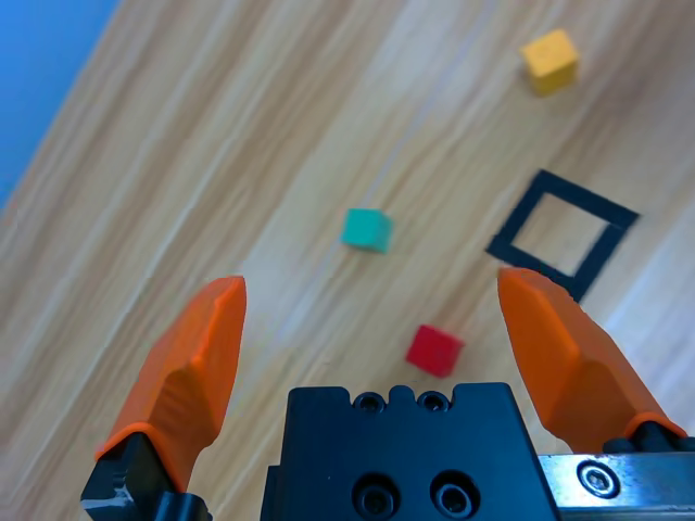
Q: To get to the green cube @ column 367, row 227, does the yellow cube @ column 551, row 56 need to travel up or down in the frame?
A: Down
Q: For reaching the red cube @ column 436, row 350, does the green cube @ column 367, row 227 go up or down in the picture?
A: Down
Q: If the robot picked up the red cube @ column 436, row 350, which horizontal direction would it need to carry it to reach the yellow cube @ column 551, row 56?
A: Right
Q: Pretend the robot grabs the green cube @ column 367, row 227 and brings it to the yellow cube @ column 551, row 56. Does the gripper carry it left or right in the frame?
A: Right
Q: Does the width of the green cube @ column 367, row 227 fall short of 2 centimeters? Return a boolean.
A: False
